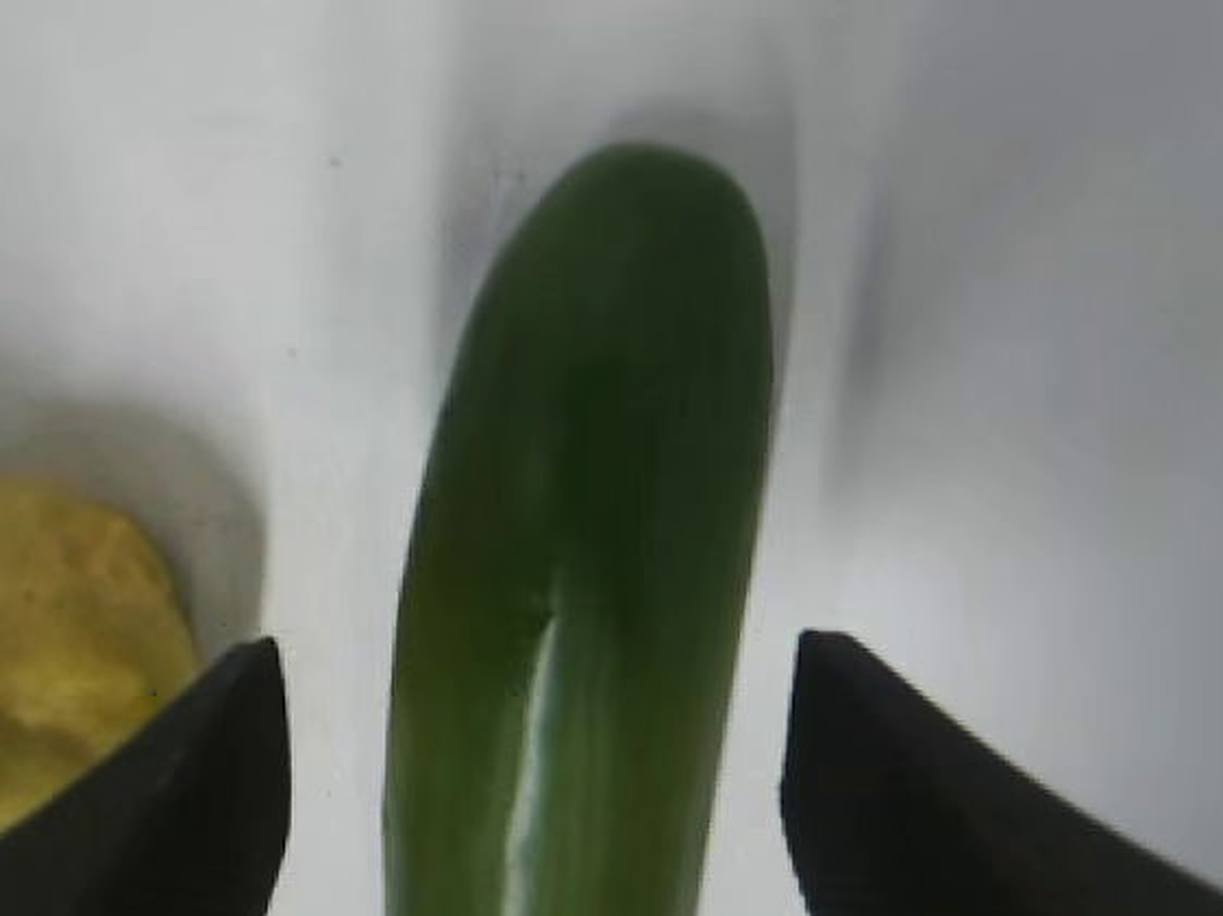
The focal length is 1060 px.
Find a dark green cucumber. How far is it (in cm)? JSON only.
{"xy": [586, 523], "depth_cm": 12.3}
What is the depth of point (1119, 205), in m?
0.135
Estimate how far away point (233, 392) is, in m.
0.171
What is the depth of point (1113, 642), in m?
0.150
